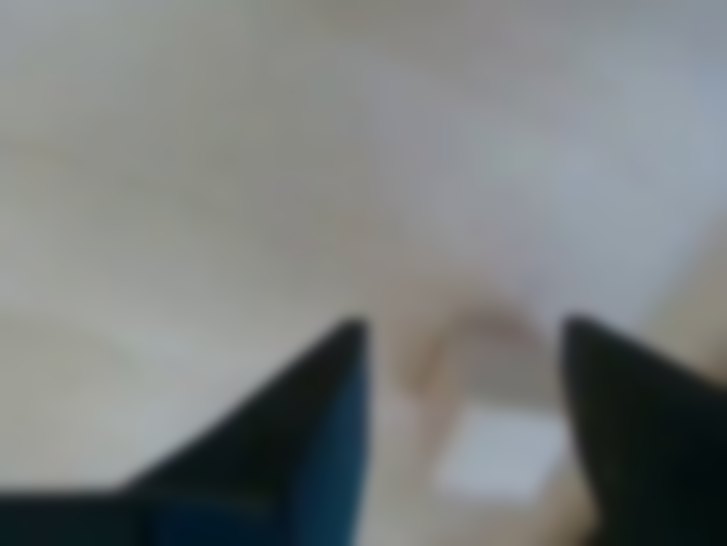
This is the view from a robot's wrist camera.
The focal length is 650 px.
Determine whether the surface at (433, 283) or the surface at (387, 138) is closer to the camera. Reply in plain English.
The surface at (387, 138).

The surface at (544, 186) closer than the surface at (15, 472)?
Yes.

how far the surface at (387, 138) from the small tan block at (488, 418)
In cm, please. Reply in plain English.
Looks like 6.9 cm.

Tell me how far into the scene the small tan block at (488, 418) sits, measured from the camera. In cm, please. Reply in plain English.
The camera is 15.3 cm from the small tan block at (488, 418).

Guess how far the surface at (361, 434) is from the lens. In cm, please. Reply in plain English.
Roughly 10.0 cm from the viewpoint.

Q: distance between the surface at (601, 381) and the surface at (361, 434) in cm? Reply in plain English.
3.7 cm

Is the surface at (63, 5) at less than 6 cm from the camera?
No.

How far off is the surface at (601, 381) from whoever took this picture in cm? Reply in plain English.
8.6 cm or so.

